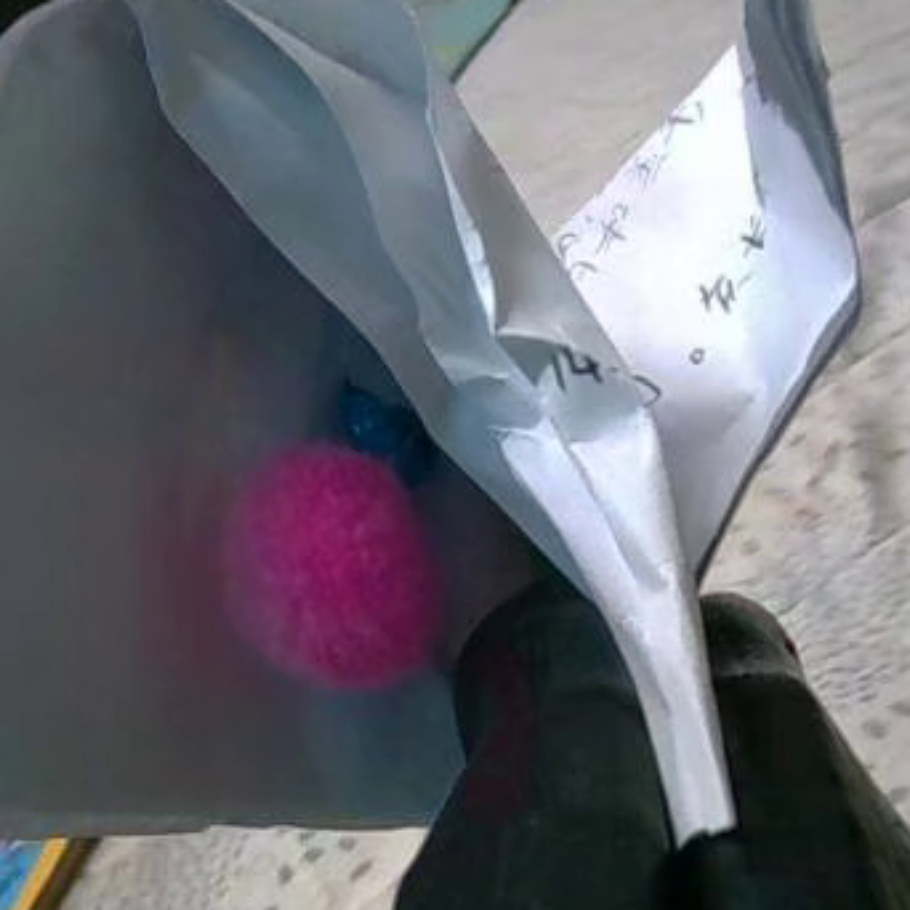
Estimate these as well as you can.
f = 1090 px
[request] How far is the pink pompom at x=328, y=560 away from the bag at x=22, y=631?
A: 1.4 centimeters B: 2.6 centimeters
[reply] B
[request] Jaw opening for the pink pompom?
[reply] 1.9 centimeters
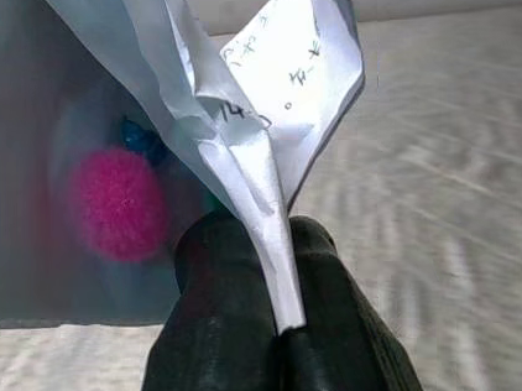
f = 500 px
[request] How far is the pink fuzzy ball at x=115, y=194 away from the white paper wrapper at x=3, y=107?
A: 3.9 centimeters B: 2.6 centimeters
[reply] B
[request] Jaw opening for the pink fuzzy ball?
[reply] 1.8 centimeters
